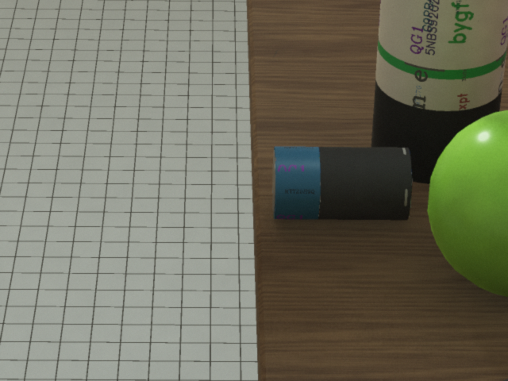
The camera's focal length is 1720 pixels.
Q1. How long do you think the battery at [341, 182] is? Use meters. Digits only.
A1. 0.062

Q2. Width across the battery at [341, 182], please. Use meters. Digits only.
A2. 0.032

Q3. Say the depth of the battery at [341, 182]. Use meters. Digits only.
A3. 0.764

